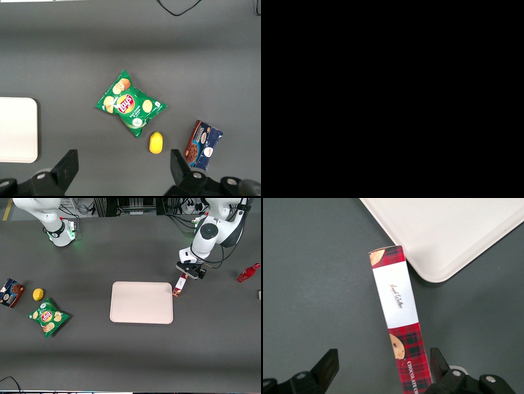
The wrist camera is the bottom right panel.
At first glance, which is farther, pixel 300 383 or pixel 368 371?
pixel 368 371

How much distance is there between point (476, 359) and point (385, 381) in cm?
16.3

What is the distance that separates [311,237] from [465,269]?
0.252 meters

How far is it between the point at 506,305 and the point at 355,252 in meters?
0.261

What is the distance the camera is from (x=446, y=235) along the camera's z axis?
247 mm

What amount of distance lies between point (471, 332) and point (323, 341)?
0.830 feet

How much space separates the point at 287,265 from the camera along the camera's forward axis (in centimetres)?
25.8

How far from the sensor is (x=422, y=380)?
0.192 m

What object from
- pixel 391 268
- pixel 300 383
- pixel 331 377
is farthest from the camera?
pixel 391 268

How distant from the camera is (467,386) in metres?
0.096

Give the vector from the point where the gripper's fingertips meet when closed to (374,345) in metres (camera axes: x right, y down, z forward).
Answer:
(-0.023, 0.029, 0.108)

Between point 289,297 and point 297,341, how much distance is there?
7.7 cm

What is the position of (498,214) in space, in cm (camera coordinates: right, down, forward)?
(15.9, -12.8, 24.0)

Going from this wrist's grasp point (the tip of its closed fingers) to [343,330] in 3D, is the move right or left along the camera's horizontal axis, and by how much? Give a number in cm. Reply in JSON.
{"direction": "left", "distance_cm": 7.7}

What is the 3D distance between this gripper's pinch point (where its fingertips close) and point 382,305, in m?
0.048

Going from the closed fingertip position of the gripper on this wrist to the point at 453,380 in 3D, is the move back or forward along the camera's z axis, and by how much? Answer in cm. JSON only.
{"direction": "back", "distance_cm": 6.8}

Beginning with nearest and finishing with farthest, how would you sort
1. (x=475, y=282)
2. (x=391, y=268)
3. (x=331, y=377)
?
1. (x=331, y=377)
2. (x=391, y=268)
3. (x=475, y=282)

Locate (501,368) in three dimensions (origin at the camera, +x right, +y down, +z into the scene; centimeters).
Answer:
(18.2, 12.0, 27.0)

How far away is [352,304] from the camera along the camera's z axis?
10.50 inches

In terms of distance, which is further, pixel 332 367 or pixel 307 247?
pixel 307 247

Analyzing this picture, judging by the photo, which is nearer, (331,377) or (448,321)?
(331,377)

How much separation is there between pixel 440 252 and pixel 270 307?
0.298 m

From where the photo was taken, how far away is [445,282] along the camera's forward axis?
257 mm

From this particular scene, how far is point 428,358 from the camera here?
0.270 metres

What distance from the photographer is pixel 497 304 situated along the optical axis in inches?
10.13

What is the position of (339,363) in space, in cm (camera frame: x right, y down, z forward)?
(-9.7, 11.5, 27.9)

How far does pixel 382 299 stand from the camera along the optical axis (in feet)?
0.600
